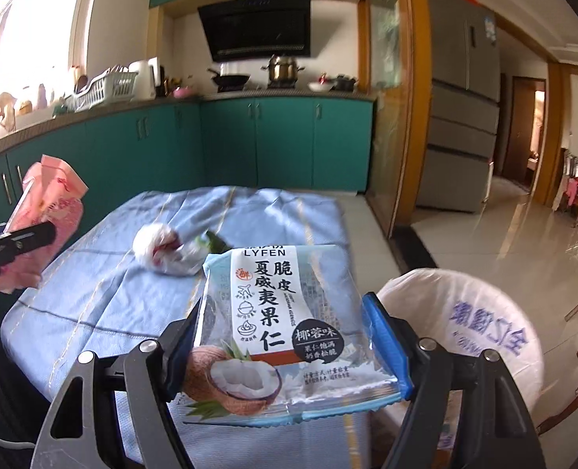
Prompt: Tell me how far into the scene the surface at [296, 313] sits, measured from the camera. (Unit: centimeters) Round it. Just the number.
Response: 9

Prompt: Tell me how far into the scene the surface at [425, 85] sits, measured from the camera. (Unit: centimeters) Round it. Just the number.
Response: 99

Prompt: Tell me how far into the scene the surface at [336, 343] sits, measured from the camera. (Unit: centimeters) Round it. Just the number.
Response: 8

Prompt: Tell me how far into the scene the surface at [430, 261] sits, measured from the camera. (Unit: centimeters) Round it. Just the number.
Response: 113

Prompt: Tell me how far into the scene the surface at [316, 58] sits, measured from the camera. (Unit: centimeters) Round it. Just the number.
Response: 174

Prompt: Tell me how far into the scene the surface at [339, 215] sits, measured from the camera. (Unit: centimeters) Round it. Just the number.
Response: 47

